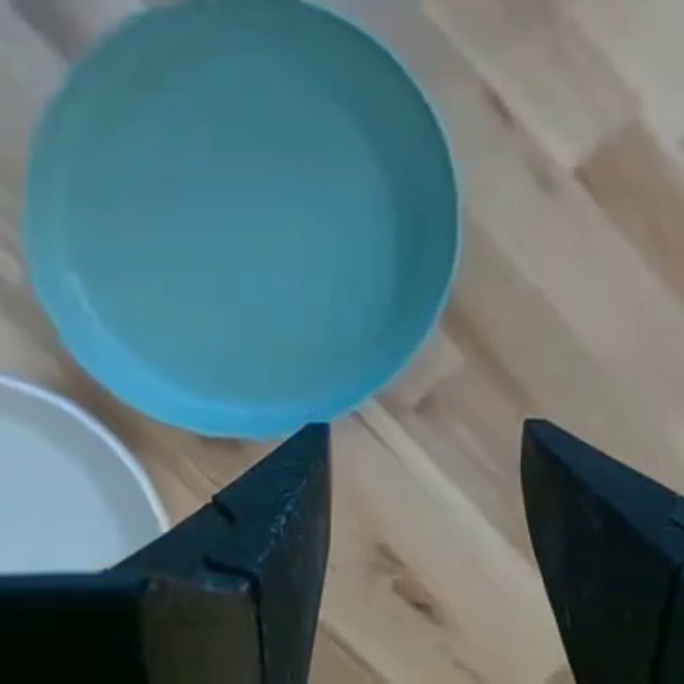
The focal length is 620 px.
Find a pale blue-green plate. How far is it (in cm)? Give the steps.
Location: (240, 221)
Edge pixels: (25, 218), (458, 218)
Size in the image = 458 - 25 = 433 px
Real size ≈ 18.8 cm
Distance = focal length · real size / size in the image = 620 · 18.8 / 433 = 26.9 cm
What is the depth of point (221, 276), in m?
0.280
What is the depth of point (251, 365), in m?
0.284
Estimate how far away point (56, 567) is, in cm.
29.8
